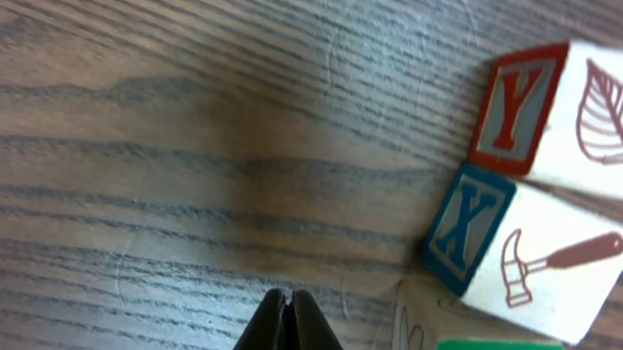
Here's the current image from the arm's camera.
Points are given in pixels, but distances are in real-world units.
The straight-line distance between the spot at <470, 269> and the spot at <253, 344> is 52 mm.
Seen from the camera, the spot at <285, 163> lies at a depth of 112 mm.
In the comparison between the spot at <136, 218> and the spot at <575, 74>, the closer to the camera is the spot at <575, 74>.
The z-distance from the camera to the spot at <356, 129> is 112 mm.
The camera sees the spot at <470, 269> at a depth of 91 mm.
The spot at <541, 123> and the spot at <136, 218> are 105 mm apart.
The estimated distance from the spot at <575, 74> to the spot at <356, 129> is 51 mm.
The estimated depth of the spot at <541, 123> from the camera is 85 mm.
